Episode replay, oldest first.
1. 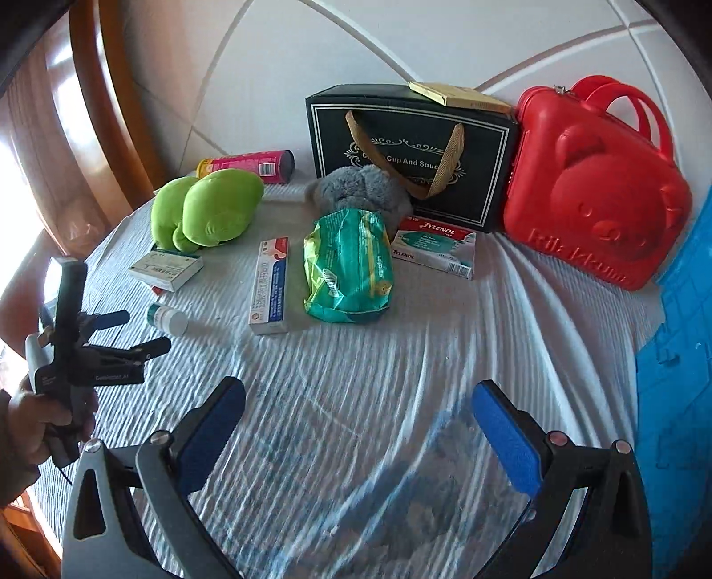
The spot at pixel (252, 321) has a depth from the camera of 27.7 cm.
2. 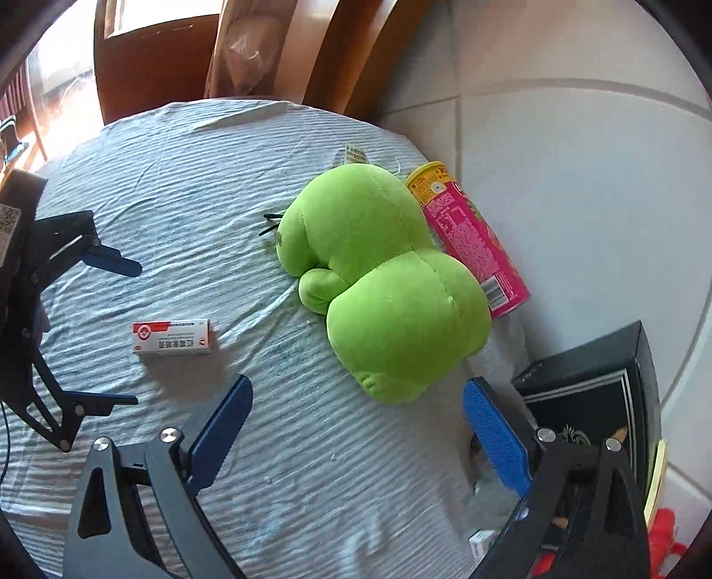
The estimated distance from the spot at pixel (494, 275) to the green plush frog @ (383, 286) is 17.5 cm.
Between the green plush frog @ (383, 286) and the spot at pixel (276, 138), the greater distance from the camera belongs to the spot at pixel (276, 138).
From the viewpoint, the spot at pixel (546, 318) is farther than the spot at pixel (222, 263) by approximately 8.1 cm.
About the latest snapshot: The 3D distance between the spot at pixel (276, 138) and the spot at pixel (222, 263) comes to 22.3 cm.
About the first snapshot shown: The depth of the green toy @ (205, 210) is 31.4 cm.
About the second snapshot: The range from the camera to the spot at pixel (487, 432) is 8.9 cm.
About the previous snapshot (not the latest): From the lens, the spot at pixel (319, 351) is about 27.8 cm away.
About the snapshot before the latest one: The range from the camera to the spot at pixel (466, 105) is 23.7 cm.
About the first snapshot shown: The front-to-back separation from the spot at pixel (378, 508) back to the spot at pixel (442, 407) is 5.1 cm.
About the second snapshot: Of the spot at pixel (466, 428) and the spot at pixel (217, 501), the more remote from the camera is the spot at pixel (466, 428).
